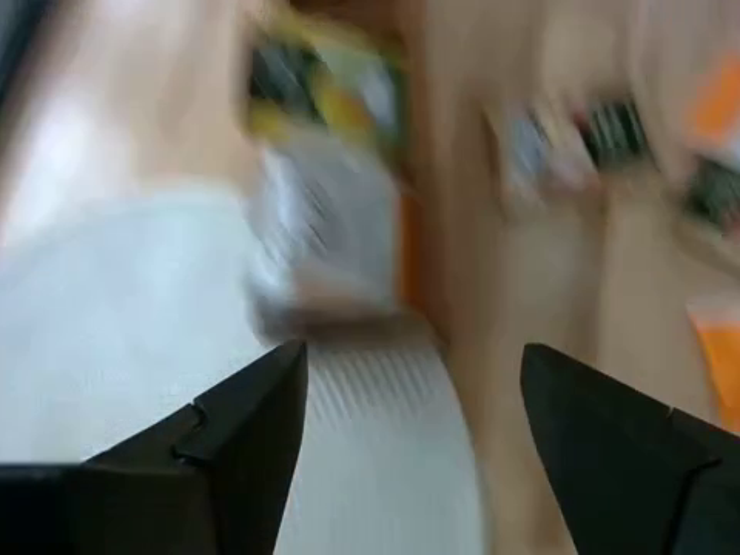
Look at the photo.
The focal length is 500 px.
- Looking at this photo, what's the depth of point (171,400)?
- ~0.270 m.
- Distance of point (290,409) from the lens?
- ~0.089 m.
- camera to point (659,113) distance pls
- ~0.251 m.
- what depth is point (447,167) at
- ~0.271 m.
